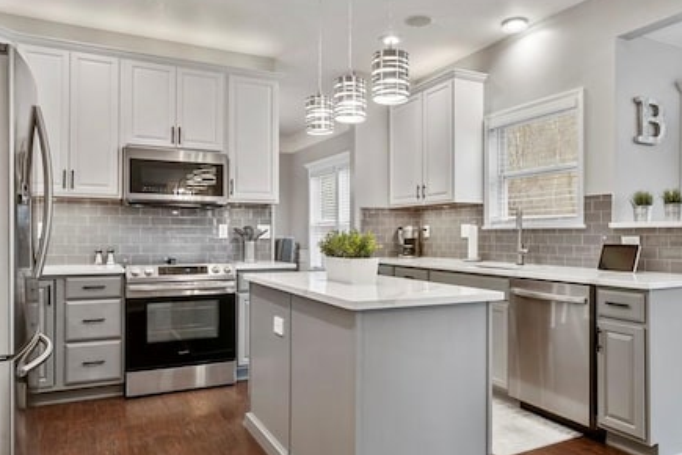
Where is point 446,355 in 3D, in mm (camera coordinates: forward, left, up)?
(2144, -429, -520)

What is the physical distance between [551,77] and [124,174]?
344 centimetres

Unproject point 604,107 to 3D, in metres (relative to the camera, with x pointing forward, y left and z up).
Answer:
(3.69, -1.85, 0.84)

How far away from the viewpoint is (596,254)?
3743mm

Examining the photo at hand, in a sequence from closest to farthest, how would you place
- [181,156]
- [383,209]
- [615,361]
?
[615,361], [181,156], [383,209]

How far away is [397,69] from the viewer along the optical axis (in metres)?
2.44

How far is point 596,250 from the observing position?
375 centimetres

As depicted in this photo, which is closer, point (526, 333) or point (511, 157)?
point (526, 333)

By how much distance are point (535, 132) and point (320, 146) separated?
4200 mm

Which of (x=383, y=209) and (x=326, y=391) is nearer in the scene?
(x=326, y=391)

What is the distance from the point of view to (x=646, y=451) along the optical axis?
2.73m

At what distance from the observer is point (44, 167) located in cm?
226

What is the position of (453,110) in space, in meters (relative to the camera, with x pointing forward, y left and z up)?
(4.71, -1.01, 1.03)

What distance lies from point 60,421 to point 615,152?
4.07 metres

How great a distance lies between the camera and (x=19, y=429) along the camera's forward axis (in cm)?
209

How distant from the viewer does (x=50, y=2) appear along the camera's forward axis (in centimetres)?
403

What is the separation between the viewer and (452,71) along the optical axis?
184 inches

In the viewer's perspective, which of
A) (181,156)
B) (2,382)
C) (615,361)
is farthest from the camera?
(181,156)

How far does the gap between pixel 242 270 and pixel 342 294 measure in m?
2.33

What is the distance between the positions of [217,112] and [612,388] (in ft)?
11.9

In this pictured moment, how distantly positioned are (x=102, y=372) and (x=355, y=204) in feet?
9.23

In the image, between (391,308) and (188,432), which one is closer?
(391,308)

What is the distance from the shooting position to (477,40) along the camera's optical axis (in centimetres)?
468
